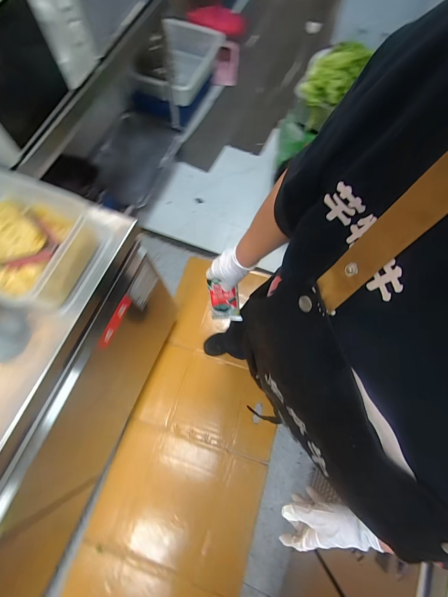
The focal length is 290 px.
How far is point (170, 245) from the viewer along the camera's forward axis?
1.48 meters

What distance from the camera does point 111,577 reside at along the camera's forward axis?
3.534 feet

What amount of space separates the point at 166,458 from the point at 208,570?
1.317ft

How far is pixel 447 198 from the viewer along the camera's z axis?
0.15 metres

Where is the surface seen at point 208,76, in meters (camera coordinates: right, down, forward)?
(-0.094, -1.304, 1.704)

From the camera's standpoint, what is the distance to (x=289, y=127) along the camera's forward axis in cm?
118.8

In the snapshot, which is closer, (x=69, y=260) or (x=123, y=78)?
(x=69, y=260)

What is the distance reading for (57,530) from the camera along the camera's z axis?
998 millimetres

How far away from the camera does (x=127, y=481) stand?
3.800ft

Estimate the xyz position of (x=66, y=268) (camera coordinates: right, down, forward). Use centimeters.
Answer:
(-29.4, -5.7, 54.3)

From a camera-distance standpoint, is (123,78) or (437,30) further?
(123,78)

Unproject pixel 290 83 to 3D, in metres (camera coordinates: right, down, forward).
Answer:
(0.451, -1.453, 1.966)

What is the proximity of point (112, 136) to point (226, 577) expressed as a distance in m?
2.05

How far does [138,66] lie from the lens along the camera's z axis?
1.35 metres

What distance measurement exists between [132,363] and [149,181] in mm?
890

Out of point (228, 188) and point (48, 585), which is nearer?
point (48, 585)

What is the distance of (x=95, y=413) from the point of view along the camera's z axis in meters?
1.21

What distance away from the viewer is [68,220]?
0.59m

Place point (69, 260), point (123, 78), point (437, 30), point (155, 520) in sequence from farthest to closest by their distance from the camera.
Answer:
point (123, 78) > point (155, 520) > point (69, 260) > point (437, 30)

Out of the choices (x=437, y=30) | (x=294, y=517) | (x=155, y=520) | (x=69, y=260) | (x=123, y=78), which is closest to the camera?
(x=437, y=30)

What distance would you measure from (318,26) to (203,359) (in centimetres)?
229.8

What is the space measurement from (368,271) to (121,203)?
138.6cm

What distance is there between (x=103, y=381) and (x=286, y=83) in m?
2.16
